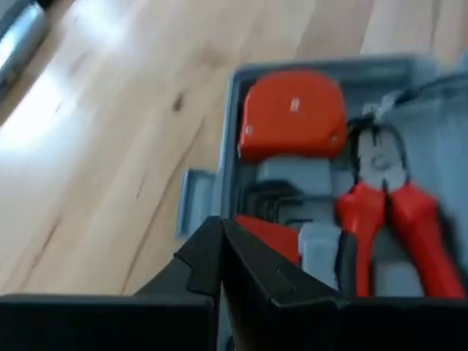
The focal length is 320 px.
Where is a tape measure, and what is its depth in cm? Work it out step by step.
Pixel: (295, 108)
Opposite edges: (243, 118), (345, 112)
Size in pixels = √((345 - 243)² + (118 - 112)²) = 102 px
Real size ≈ 5.6 cm
Distance from the camera = focal length · real size / size in pixels = 320 · 5.6 / 102 = 17.6 cm
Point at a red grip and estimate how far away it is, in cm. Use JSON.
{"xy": [414, 218], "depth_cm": 15.3}
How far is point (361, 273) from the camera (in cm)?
15.0
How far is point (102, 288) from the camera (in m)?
0.190
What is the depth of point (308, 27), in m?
0.246
